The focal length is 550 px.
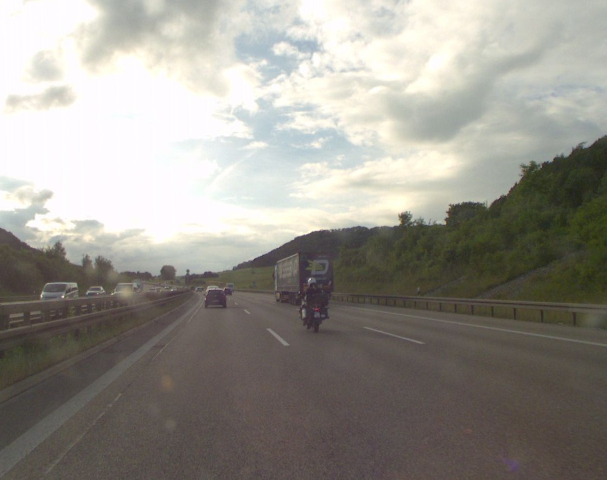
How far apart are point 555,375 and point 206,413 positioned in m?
6.04

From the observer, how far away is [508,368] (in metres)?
10.2

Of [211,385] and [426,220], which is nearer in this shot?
[211,385]

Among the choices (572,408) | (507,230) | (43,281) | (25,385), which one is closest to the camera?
(572,408)

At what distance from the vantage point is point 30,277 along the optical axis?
221ft

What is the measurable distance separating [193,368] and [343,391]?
343cm

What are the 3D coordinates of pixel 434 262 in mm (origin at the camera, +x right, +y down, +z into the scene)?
(12703, 2455, 58975)

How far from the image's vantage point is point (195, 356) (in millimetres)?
11991

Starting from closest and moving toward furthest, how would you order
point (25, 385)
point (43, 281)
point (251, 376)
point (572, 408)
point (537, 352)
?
point (572, 408) < point (25, 385) < point (251, 376) < point (537, 352) < point (43, 281)

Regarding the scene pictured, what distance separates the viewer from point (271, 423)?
6.04 meters

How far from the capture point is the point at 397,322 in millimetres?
22913

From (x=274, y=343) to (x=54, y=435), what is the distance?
9709mm

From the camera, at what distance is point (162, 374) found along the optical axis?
31.0 ft

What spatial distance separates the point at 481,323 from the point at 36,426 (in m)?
18.0

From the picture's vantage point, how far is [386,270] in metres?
65.5

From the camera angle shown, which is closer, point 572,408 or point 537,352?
point 572,408

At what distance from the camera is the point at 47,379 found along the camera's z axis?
8600 millimetres

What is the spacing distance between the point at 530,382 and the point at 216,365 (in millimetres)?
5407

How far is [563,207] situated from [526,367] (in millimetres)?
43496

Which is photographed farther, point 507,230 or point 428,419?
point 507,230

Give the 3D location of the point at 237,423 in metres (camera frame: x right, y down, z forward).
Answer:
(-0.76, 2.00, 5.99)

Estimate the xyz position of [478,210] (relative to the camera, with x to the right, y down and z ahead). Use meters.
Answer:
(17.39, -2.79, 61.31)

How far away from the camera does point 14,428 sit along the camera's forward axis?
18.2 feet
